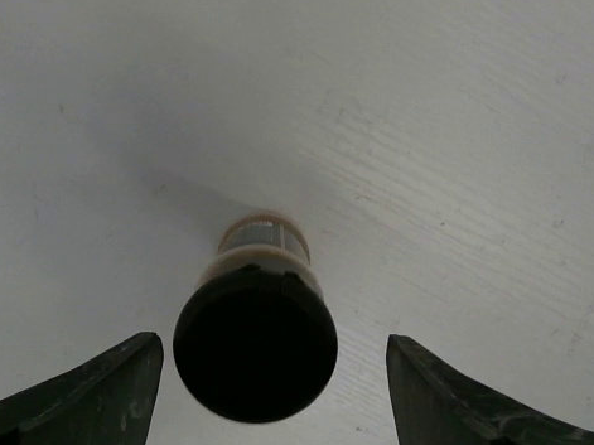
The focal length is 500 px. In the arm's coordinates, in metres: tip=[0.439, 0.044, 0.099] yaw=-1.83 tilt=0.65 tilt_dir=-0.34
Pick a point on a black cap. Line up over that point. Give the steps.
Black cap: at (255, 348)
Where the gripper would land: (271, 345)
Error right in the picture ≈ -0.004 m
Error up in the picture ≈ 0.010 m
Picture right, in the arm's axes = (cos(yaw), sin(yaw)) = (cos(-1.83), sin(-1.83)) = (-0.256, -0.967)
Picture up, in the arm's axes = (-sin(yaw), cos(yaw)) = (0.967, -0.256)
Move = error right × picture right + error up × picture up = -0.004 × (-0.256, -0.967) + 0.010 × (0.967, -0.256) = (0.011, 0.001) m
Goal = tip + move = (0.439, 0.044) + (0.011, 0.001) = (0.450, 0.045) m
Distance to move = √(0.011² + 0.001²) = 0.011 m
Lined up already (within 0.02 m)? 0.011 < 0.02, so yes
